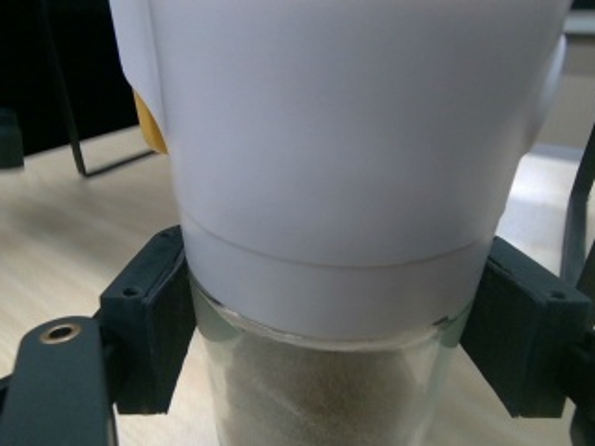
Can you tell how far the jar near (337,186) is from the camera? In cm, please. Digits only.
5.7
Quick one: the point at (21,209) nearer the lens than the point at (229,272)?
No
What is the depth value of the point at (465,372)? In cm, please. Digits only.
22.6
What's the camera depth reading for the point at (118,320)? In cm, please. Digits only.
7.1
Tell me the distance from the camera to the point at (289,327). In cm, please. Digits only.
6.8
Would you say the point at (296,337) is behind the point at (93,104), depth-wise, from the camera's view?
No
Estimate the true distance between the point at (93,104) and the jar near (337,186). In cm, please. Digits only.
82.3
